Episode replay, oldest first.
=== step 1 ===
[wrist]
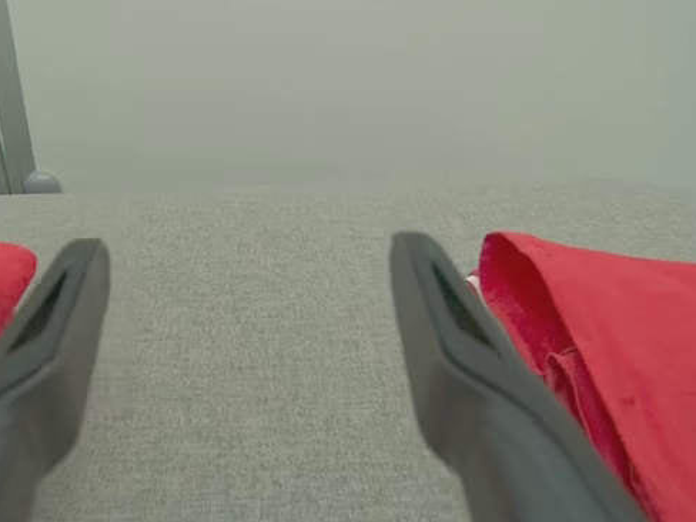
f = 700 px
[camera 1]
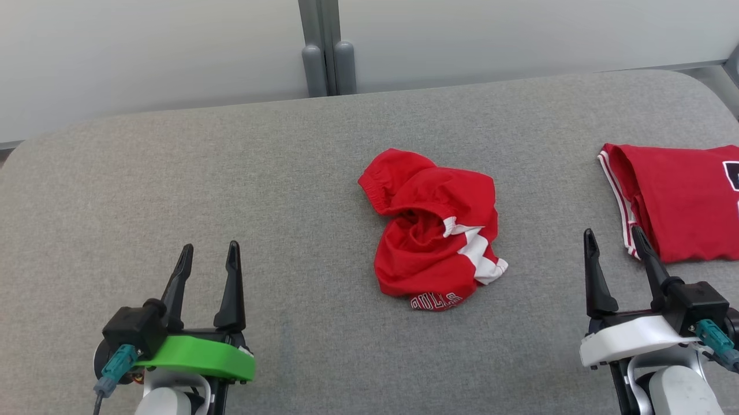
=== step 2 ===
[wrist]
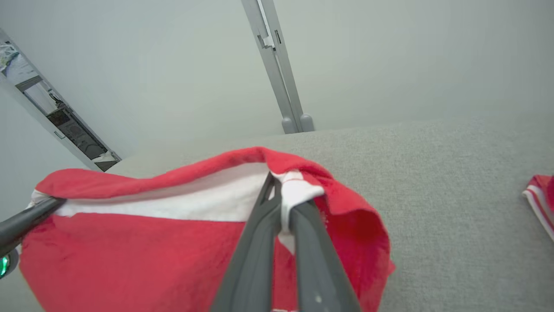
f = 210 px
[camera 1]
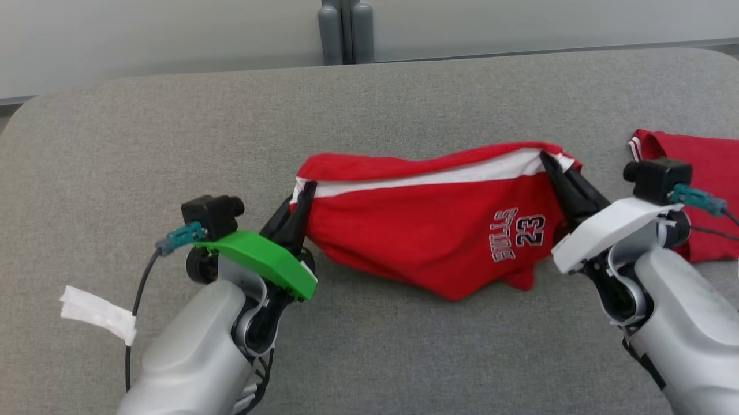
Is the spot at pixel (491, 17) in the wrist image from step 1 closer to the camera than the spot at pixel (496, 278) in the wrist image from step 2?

no

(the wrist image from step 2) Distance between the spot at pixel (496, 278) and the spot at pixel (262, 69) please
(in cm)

65cm

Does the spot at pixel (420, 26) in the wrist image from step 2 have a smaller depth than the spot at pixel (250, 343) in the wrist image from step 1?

no

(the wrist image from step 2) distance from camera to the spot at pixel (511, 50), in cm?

46cm

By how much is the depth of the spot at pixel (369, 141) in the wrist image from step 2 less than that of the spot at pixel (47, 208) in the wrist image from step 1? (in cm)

10cm

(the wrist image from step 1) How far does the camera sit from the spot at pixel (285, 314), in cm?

34cm

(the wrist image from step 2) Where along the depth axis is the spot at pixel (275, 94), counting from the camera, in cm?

70cm

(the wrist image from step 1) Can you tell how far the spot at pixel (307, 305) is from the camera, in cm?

34cm

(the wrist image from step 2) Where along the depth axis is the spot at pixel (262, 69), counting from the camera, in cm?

65cm

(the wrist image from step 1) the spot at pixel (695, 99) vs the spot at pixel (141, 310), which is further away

the spot at pixel (695, 99)

